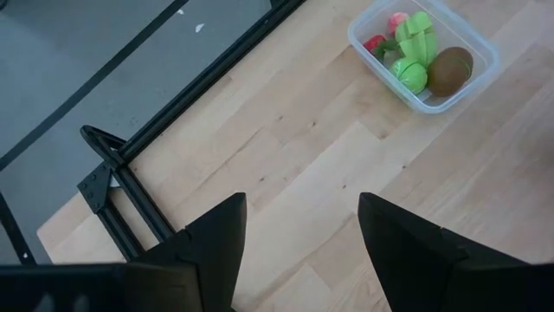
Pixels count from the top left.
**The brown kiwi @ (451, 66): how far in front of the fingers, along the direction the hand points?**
Around 27.3 cm to go.

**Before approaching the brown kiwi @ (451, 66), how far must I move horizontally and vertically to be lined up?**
That's 20.6 cm to the right and 4.5 cm up.

